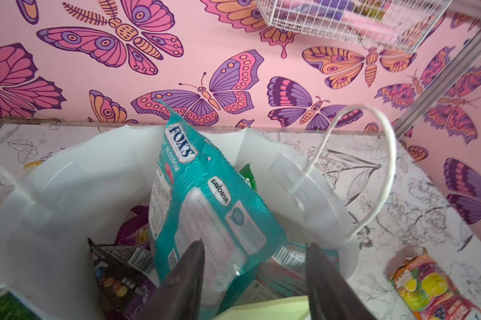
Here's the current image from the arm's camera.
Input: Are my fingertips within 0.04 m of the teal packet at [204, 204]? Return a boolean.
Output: false
